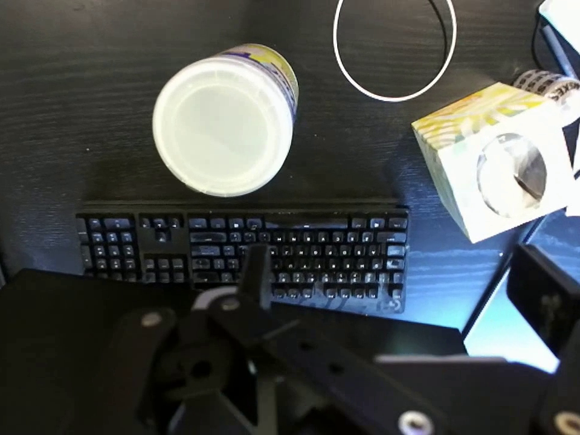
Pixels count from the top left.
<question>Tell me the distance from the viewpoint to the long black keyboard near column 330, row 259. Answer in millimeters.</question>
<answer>575 millimeters</answer>
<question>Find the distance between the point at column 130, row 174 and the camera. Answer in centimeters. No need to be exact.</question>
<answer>58 centimeters</answer>
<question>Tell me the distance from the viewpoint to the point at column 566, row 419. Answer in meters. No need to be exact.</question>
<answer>0.07 meters</answer>
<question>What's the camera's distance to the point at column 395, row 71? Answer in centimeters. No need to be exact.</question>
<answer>52 centimeters</answer>
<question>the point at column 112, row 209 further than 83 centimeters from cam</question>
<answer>No</answer>
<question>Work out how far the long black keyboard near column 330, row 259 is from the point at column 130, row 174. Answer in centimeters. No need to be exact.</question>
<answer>28 centimeters</answer>
